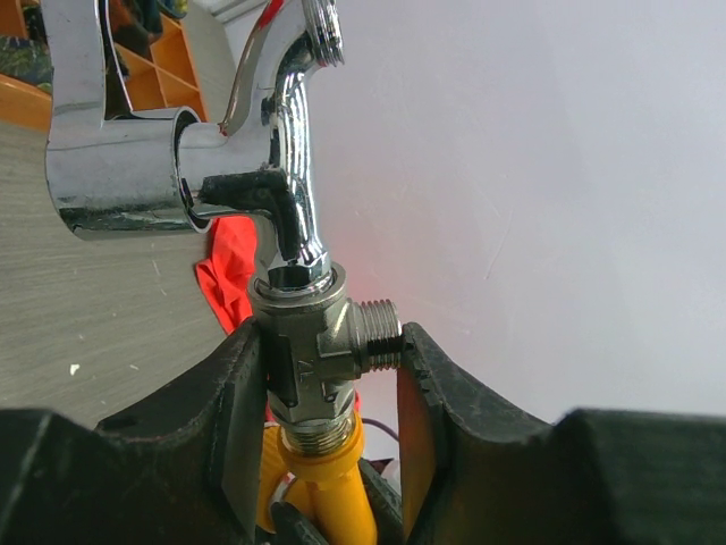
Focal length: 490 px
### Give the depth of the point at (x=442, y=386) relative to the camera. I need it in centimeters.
9.4 cm.

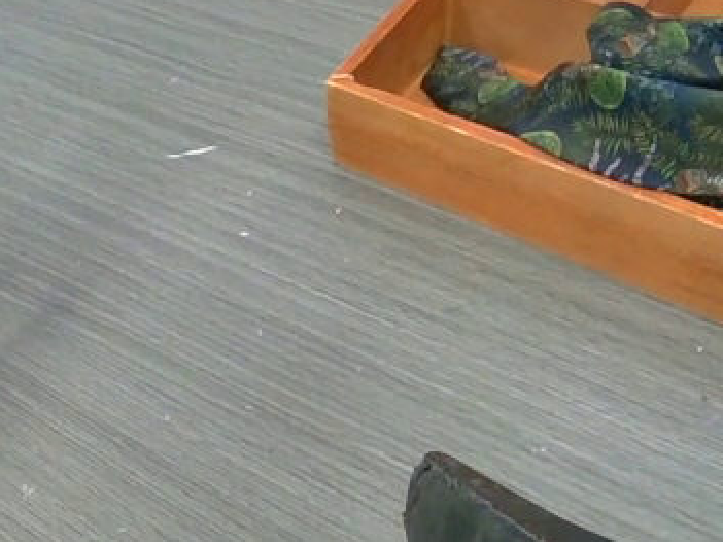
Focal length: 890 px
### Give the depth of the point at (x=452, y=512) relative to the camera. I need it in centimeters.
12.8 cm.

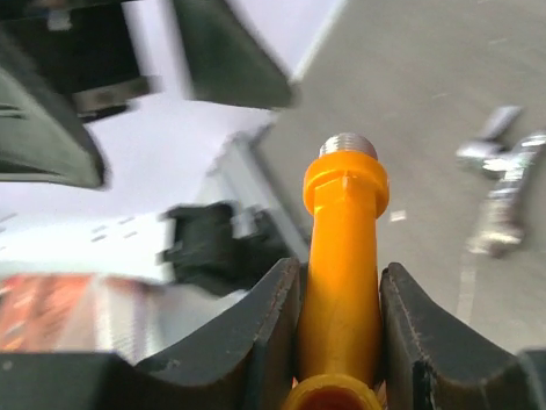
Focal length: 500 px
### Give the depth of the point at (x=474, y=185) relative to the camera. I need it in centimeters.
40.8 cm.

